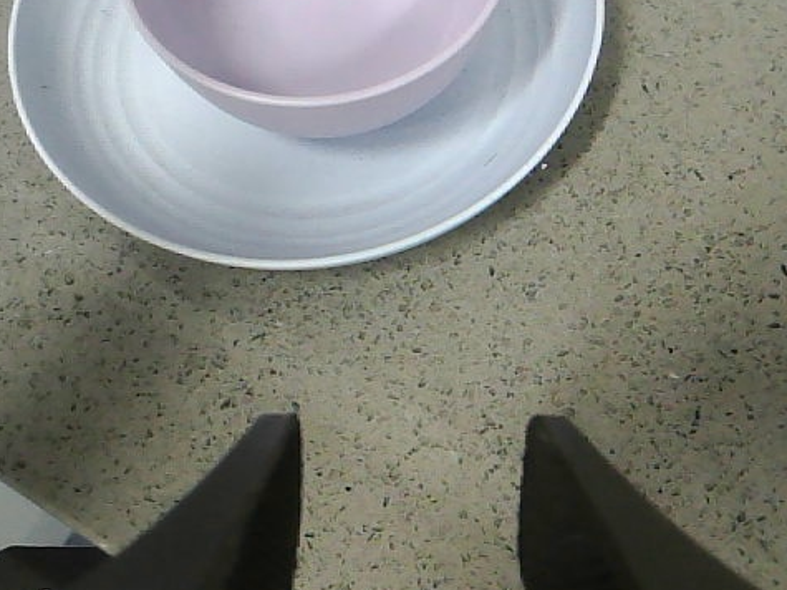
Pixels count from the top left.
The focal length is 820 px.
the bowl from fingertips, gripper axes - Left by 39 mm; up by 49 mm; forward by 247 mm.
